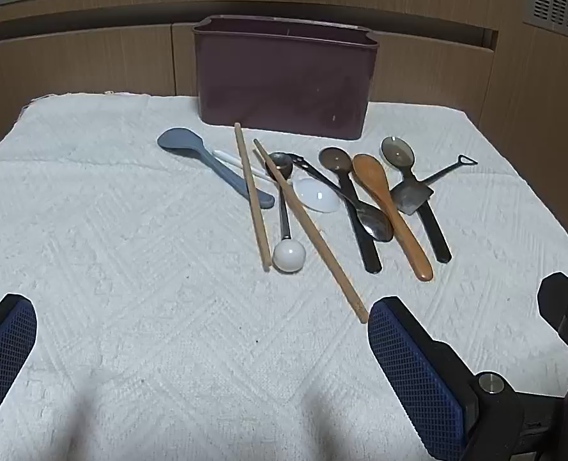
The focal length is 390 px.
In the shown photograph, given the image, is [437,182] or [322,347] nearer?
[322,347]

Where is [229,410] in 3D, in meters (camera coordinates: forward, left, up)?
(0.181, 0.023, -0.091)

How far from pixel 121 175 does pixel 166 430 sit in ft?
0.740

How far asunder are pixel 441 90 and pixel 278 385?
447 mm

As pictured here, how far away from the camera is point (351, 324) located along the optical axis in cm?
23.0

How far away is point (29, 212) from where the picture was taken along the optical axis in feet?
0.876

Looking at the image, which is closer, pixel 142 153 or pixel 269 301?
pixel 269 301

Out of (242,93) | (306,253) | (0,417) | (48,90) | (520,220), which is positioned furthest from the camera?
(48,90)

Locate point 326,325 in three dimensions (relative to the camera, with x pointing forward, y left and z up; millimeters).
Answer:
(227, -27, -56)

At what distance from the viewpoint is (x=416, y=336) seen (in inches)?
3.71

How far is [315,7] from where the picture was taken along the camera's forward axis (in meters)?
0.408

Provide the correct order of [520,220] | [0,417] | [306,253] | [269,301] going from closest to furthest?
[0,417], [269,301], [306,253], [520,220]

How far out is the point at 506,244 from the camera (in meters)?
0.293

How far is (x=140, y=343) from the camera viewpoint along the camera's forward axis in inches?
7.96

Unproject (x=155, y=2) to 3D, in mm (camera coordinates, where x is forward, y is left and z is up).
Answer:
(383, 141, 265)

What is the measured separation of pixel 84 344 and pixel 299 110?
294mm

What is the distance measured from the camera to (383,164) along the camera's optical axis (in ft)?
1.208

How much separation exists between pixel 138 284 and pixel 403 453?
185 mm

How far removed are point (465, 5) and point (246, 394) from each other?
0.492 m

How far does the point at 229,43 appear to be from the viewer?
34.0 centimetres

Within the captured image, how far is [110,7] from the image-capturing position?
1.263ft

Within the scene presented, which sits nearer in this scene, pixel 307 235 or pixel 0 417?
pixel 0 417

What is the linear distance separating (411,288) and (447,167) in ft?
0.561
